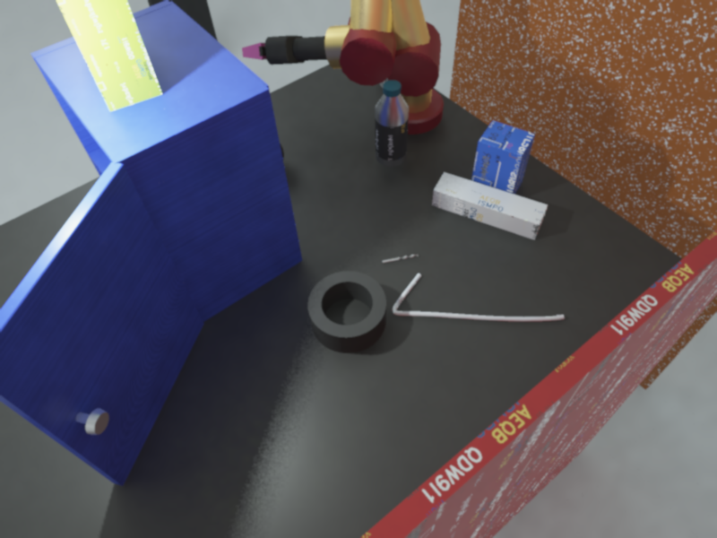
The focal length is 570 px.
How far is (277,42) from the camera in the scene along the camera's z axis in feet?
3.30

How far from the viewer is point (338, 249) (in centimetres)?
95.0

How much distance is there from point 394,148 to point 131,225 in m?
0.53

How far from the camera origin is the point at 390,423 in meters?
0.77

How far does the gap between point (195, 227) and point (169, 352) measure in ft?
0.60

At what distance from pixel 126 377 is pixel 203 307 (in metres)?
0.18

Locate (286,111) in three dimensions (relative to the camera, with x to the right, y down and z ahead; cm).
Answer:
(-14.9, -32.5, 116.8)

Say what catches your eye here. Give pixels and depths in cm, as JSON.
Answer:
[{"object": "bottle", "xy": [391, 125], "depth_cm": 98.4}, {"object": "box", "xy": [502, 157], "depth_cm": 92.8}]

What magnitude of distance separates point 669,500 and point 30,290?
5.134 feet

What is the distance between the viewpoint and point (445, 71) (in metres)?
2.57

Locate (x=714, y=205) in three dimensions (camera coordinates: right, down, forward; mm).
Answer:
(727, -129, 1154)

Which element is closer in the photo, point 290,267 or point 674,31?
point 290,267

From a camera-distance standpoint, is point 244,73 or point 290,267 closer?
point 244,73

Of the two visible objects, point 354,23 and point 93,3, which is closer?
point 93,3

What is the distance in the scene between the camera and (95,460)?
660 millimetres

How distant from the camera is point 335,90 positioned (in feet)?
3.95

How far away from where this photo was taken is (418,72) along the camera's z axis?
1.00 m

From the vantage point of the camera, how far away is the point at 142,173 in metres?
0.63
